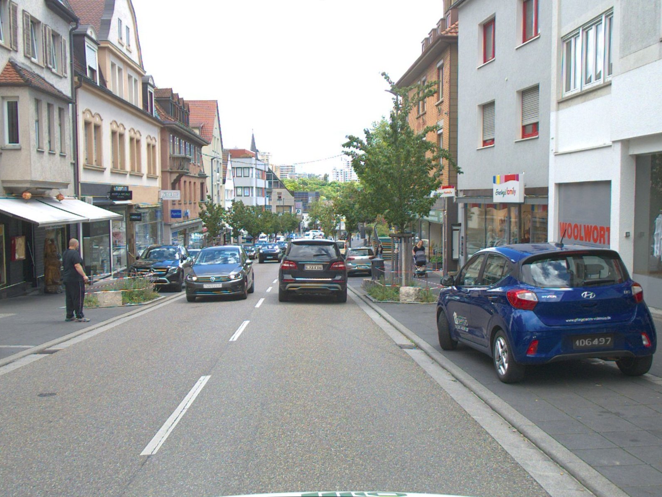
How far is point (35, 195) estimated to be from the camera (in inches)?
844

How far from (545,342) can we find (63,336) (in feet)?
27.7

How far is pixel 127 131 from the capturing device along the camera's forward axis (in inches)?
1356

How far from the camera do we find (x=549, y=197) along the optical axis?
1841cm

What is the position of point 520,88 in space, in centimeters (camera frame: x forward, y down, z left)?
(2126, -482, -601)

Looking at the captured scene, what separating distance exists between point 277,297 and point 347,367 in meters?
11.5

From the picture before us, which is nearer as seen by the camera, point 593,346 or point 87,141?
point 593,346

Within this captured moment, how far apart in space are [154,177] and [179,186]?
979 centimetres

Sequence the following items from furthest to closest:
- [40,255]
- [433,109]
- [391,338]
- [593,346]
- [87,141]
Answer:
[433,109] > [87,141] > [40,255] > [391,338] > [593,346]

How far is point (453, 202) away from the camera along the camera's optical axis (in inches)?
1196

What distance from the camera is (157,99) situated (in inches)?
1909

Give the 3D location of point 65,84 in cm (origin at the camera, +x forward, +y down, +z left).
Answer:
(2504, -591, 1003)

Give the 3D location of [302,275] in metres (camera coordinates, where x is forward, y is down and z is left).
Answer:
(17.61, 0.68, 0.75)

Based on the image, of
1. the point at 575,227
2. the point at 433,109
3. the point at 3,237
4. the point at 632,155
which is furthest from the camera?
the point at 433,109

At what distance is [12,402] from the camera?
265 inches

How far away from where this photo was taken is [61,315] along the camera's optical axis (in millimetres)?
15467

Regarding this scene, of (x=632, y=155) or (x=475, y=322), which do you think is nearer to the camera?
(x=475, y=322)

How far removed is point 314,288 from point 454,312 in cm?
835

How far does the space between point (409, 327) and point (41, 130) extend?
552 inches

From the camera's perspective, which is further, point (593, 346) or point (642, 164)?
point (642, 164)

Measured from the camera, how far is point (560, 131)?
690 inches

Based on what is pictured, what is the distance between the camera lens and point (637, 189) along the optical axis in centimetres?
1366

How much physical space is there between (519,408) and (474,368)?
138 cm
